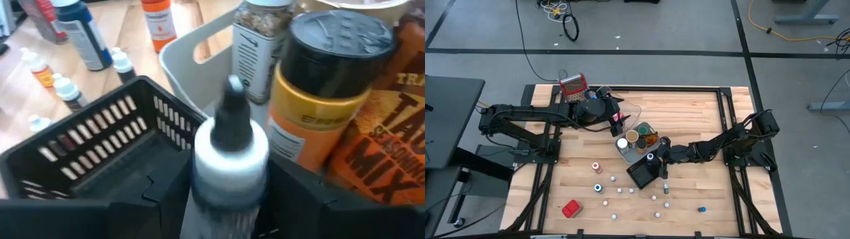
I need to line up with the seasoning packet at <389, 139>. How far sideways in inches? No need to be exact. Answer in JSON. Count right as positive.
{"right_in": 3}

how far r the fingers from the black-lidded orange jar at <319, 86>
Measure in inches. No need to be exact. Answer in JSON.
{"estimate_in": 2}

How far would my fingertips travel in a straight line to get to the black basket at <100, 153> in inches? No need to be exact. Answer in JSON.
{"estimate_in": 5}

